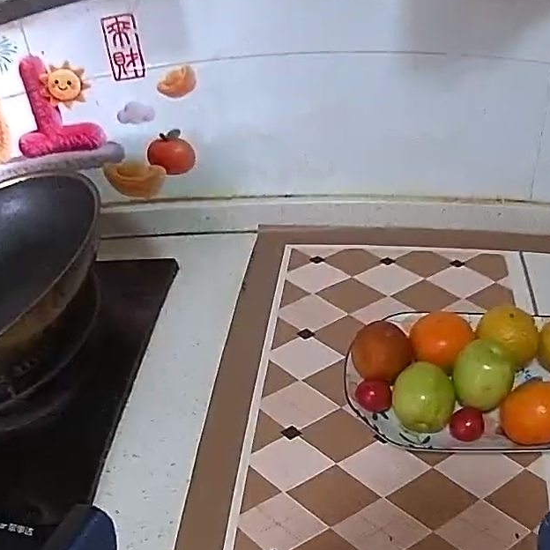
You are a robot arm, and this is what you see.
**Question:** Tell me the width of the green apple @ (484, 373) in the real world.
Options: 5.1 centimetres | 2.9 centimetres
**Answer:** 5.1 centimetres

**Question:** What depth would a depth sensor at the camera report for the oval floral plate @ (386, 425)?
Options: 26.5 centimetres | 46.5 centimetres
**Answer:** 46.5 centimetres

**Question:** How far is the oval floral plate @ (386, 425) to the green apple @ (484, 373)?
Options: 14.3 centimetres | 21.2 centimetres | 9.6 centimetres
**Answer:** 9.6 centimetres

